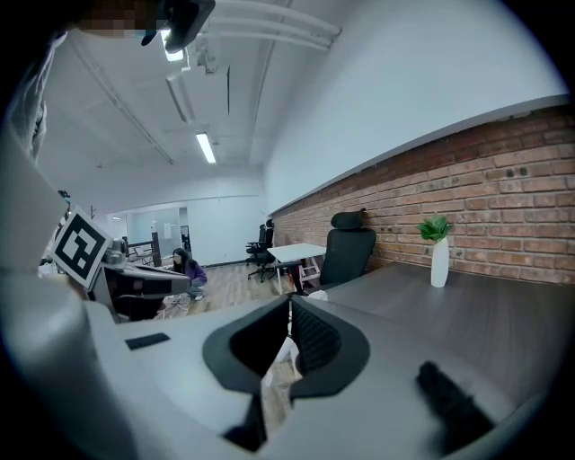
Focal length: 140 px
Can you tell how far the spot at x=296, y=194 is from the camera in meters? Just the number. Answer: 1.95
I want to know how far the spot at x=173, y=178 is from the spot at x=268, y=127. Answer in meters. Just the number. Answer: 3.48
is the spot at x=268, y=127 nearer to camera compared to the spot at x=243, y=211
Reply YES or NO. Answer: YES.
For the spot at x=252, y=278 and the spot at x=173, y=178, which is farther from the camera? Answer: spot at x=173, y=178
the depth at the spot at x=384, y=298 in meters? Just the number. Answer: 0.43
